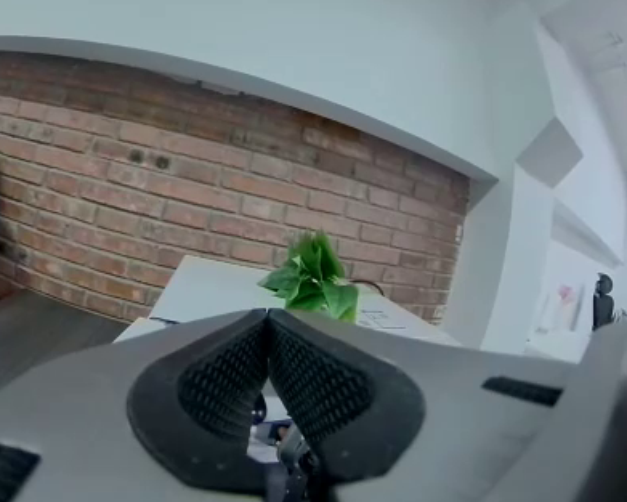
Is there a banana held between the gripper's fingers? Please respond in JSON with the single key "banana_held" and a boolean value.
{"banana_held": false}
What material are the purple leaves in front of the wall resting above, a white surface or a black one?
The leaves are green; the surface is white.
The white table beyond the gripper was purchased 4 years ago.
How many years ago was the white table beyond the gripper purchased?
4 years ago
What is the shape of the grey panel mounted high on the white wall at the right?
Diamond-like quadrilateral
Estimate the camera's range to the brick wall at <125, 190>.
0.470m or so.
